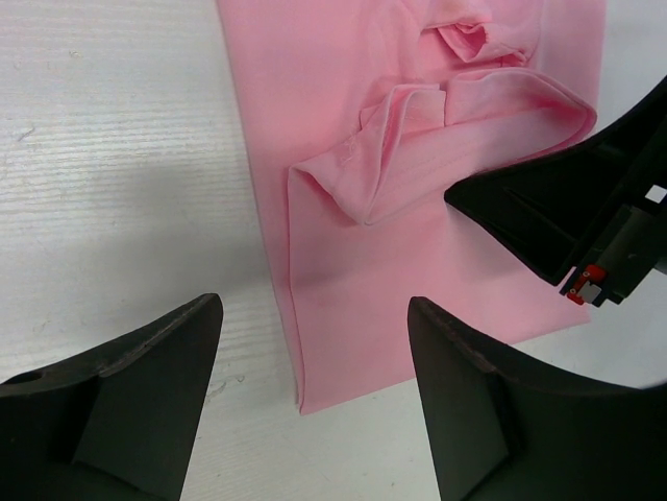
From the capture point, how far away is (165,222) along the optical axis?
0.191 meters

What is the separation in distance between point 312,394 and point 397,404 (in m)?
0.061

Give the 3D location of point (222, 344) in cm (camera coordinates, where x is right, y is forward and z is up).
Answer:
(-5.5, 21.1, -4.5)

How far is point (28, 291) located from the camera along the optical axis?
175 mm

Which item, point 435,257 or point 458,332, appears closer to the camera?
point 458,332

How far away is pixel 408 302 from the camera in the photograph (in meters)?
0.244

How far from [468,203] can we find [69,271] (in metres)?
0.201

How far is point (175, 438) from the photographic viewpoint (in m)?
0.108

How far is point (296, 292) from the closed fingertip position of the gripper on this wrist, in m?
0.072

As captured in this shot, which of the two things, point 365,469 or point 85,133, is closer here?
point 85,133

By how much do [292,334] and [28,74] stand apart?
16.6cm

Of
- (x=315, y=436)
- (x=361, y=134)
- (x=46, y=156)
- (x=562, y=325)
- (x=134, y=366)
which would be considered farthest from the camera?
(x=562, y=325)

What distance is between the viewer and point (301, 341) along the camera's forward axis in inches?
8.91

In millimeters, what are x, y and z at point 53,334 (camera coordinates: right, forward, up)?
(-124, 181, -35)

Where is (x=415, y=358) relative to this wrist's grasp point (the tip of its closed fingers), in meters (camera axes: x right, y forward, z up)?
(0.036, -0.008, -0.018)

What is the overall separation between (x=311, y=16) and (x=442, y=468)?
197 mm

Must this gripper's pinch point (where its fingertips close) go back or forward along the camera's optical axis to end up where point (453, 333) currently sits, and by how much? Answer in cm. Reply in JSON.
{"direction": "back", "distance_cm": 4.7}

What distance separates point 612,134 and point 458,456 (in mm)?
149

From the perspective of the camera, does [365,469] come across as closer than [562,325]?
Yes

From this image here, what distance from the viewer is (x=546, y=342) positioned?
0.991 feet

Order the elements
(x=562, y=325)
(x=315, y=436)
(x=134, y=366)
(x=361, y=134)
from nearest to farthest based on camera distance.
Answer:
(x=134, y=366), (x=361, y=134), (x=315, y=436), (x=562, y=325)

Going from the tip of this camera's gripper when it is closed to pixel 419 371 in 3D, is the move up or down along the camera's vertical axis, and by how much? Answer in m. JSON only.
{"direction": "down", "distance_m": 0.020}

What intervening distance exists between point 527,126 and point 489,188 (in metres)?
0.055

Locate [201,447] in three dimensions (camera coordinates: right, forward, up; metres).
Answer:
(-0.068, 0.216, -0.101)

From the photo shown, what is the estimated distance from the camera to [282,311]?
22.0 centimetres

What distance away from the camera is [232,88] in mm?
193

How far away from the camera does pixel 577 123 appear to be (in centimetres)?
24.0
